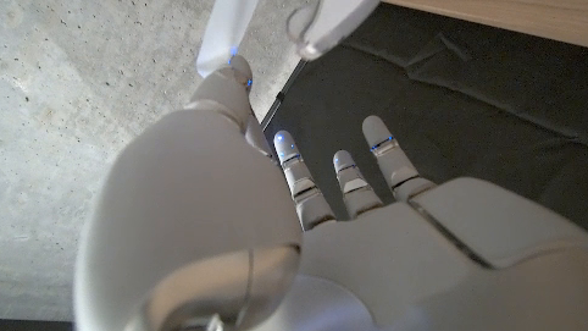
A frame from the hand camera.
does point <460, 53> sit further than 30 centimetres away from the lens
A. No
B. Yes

B. Yes

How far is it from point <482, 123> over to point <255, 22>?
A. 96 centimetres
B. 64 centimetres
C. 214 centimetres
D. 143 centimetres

B. 64 centimetres

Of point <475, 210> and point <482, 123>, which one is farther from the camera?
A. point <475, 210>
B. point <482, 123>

B. point <482, 123>

